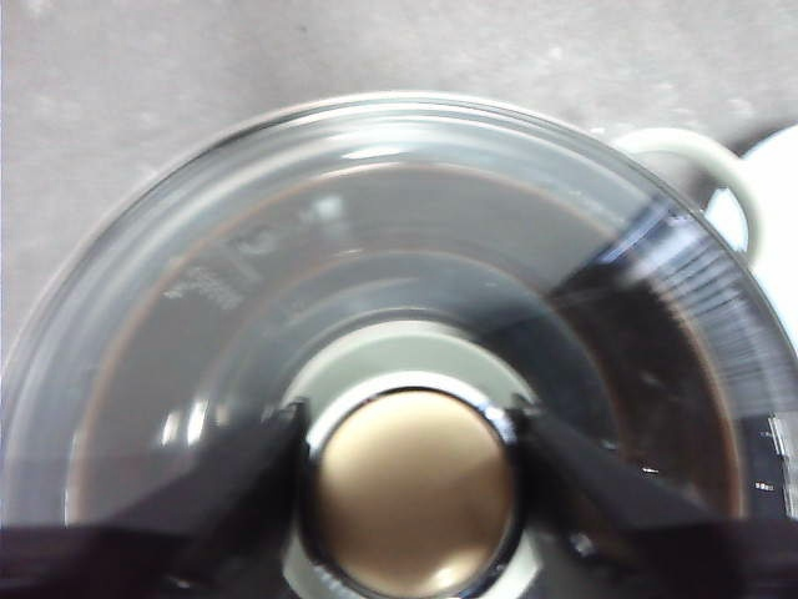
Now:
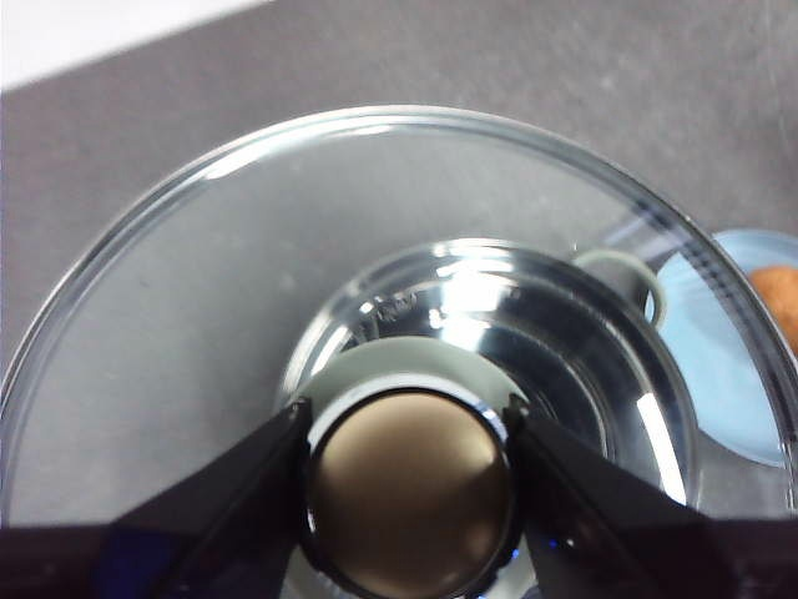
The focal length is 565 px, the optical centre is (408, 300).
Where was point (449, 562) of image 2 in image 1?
moved
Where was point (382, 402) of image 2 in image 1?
moved
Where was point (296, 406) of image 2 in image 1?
on the gripper
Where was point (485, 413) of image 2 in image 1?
moved
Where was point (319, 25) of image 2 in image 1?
out of view
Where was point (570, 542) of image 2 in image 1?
on the gripper
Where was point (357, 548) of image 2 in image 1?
moved
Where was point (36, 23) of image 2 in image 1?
out of view
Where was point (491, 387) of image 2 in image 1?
moved
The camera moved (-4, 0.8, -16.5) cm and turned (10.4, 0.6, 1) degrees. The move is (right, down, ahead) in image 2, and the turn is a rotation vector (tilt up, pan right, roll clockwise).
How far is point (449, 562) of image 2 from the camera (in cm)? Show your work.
Same point in image 1: it moved, so can't triangulate
Depth ≈ 9.7 cm
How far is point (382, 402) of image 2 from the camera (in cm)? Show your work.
Same point in image 1: it moved, so can't triangulate
Depth ≈ 10.2 cm
